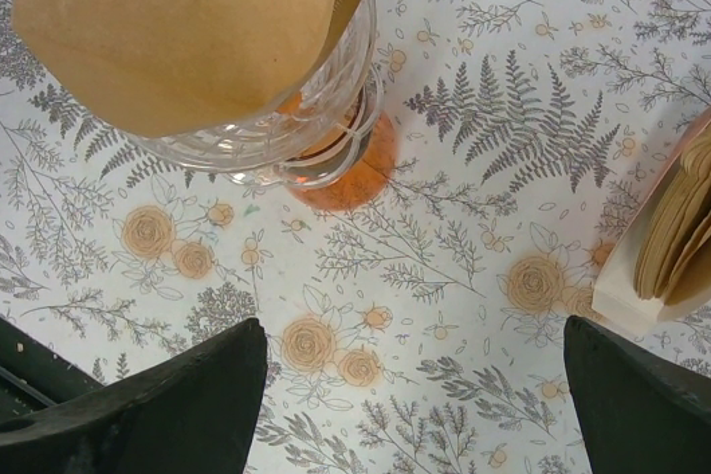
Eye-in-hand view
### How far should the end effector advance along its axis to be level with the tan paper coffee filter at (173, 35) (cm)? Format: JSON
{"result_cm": 6.5}

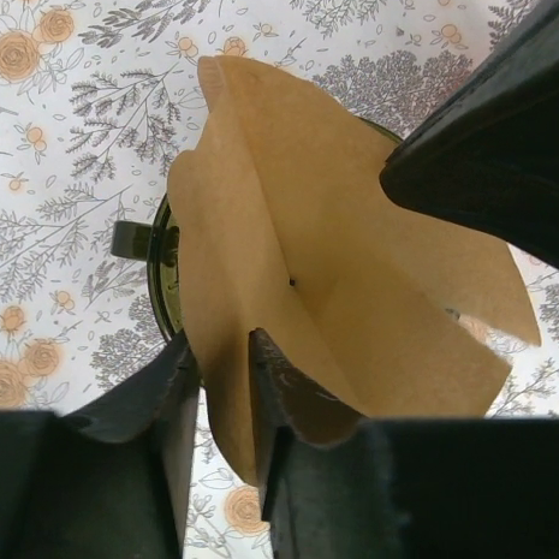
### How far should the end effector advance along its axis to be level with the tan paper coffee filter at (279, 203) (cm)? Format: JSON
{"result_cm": 3.9}

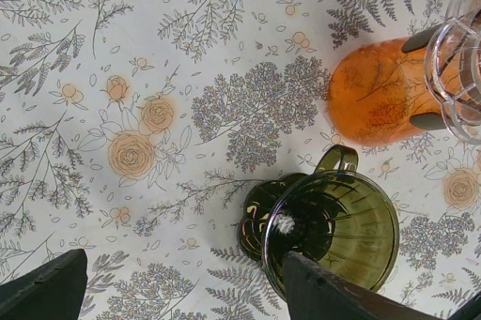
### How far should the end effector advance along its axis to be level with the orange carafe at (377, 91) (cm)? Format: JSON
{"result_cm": 16.8}

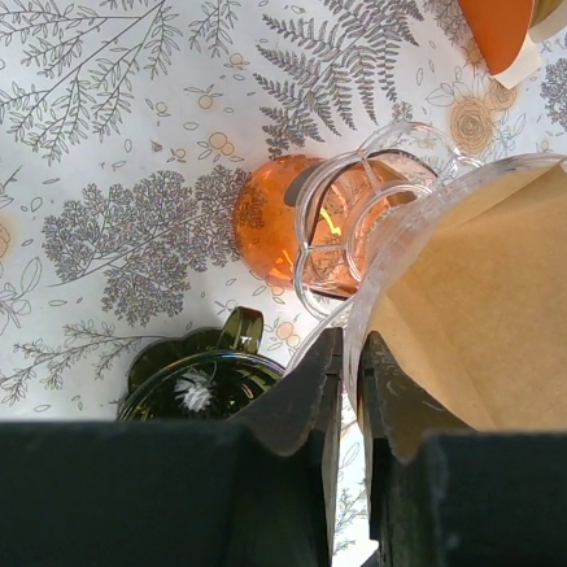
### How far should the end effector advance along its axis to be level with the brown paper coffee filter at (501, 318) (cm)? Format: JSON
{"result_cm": 0.5}

